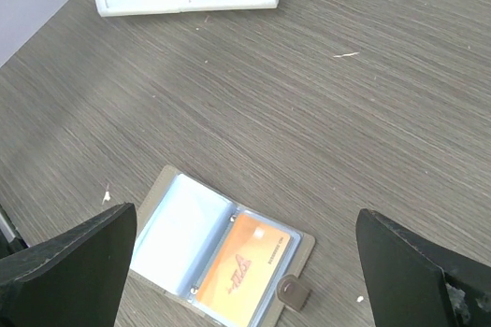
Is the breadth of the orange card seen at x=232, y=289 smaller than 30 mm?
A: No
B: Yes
A
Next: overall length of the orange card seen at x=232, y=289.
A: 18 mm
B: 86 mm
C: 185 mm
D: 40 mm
B
